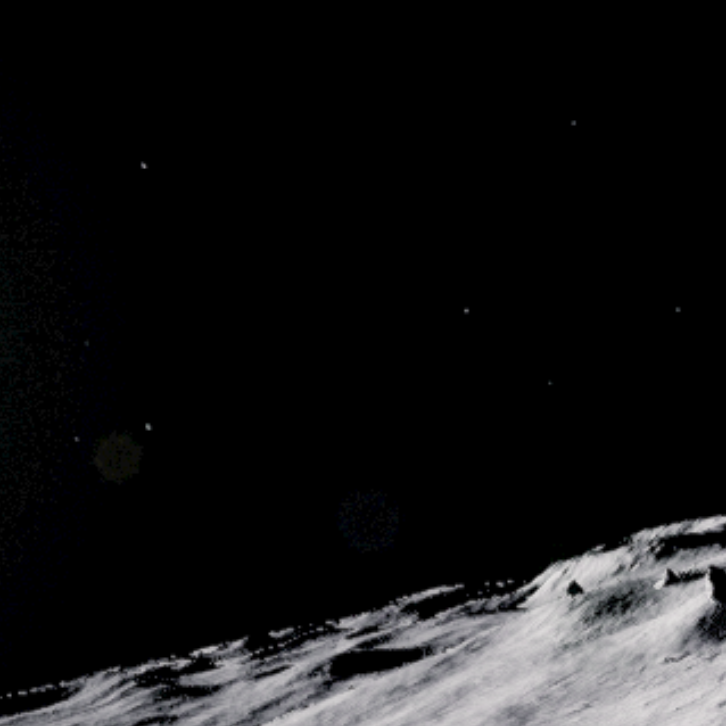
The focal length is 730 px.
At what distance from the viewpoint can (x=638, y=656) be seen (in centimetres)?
6524

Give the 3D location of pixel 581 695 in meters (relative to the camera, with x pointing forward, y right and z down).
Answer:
(59.38, 17.16, 27.56)

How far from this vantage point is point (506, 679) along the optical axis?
78390 millimetres

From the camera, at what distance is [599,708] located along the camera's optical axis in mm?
52651

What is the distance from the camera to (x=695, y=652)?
201 ft

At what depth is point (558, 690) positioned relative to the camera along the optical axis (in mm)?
63642

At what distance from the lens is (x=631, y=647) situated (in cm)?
6895

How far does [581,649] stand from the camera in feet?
263

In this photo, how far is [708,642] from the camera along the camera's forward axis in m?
62.0

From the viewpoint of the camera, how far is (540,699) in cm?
6232
